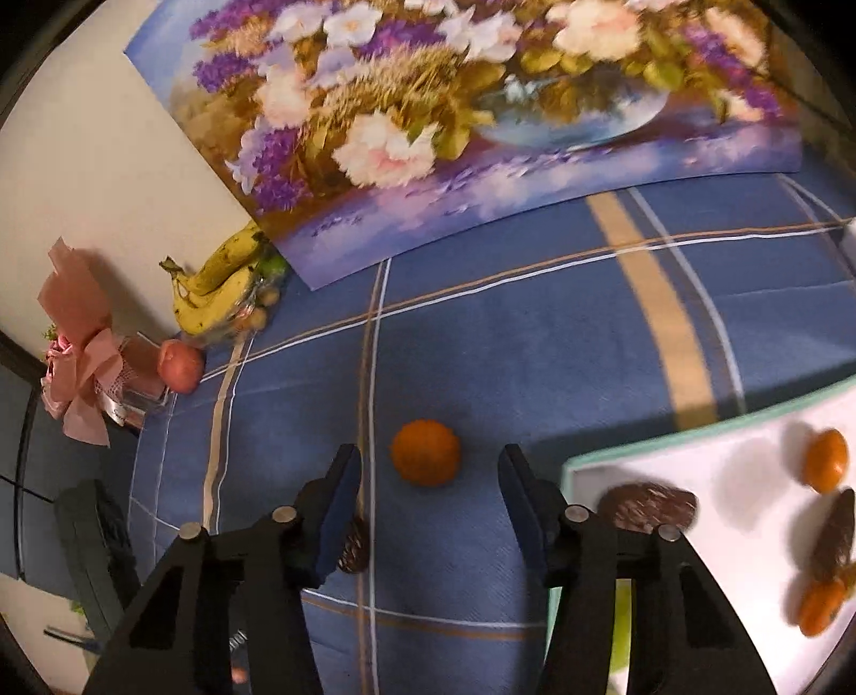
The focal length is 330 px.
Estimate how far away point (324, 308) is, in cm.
31.4
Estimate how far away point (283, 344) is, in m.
0.32
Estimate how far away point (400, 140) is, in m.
0.21
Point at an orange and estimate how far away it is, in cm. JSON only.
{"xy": [425, 452], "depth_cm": 17.1}
